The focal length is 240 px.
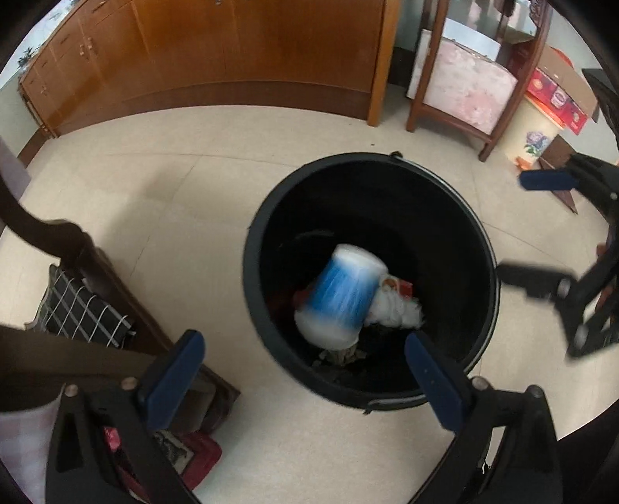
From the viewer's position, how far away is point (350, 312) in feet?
0.684

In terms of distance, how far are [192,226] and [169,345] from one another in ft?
0.914

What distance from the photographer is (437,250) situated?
0.272 m

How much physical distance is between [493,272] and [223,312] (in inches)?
16.33

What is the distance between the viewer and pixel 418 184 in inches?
9.61

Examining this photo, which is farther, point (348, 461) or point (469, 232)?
point (348, 461)

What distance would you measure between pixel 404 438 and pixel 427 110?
0.815 meters

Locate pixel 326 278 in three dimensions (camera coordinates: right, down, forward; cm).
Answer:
(1.6, 2.5, 22.3)

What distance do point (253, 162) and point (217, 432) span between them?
1.981ft

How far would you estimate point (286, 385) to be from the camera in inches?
13.98

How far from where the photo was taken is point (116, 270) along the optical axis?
441mm

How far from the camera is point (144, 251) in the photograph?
46.2 cm

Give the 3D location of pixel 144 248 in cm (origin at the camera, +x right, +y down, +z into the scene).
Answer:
(-38.5, -1.3, 46.5)

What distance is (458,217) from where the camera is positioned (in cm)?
22.4

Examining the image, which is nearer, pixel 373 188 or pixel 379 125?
pixel 373 188

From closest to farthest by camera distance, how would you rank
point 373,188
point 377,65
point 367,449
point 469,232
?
point 469,232, point 373,188, point 367,449, point 377,65

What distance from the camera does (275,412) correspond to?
333mm

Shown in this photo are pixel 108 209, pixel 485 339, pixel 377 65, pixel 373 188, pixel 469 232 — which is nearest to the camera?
pixel 485 339

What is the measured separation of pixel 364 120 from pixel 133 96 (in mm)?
977

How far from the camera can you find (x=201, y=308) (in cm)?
41.0

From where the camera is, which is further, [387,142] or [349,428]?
[387,142]

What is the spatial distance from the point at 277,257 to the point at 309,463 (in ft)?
1.182

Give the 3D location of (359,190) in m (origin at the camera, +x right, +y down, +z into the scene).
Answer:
(0.060, -0.074, 0.276)
